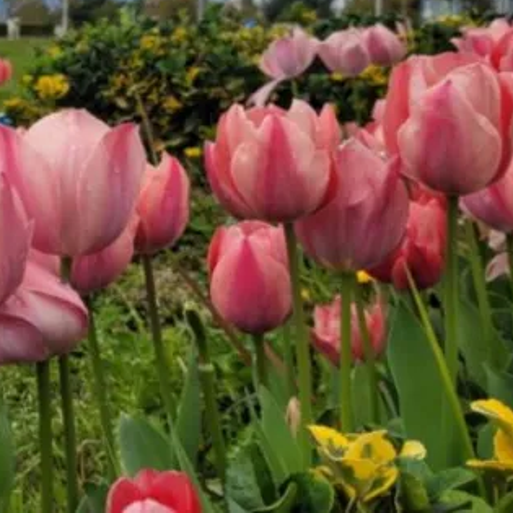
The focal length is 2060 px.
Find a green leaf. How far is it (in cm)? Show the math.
Pixel: (422, 393)
Opposite edges: (396, 310), (447, 468)
Apparent span = √((447 - 396)² + (468 - 310)²) = 166 px
True span ≈ 8.5 cm
Distance from the camera = focal length · true span / apparent span = 2060 · 8.5 / 166 = 105.5 cm
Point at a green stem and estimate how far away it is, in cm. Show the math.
Pixel: (300, 336)
Opposite edges: (292, 225), (308, 448)
Apparent span = √((308 - 292)² + (448 - 225)²) = 224 px
True span ≈ 11.1 cm
Distance from the camera = focal length · true span / apparent span = 2060 · 11.1 / 224 = 102.1 cm
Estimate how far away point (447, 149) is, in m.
0.985
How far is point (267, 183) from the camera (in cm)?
94.9
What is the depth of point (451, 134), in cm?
98.4
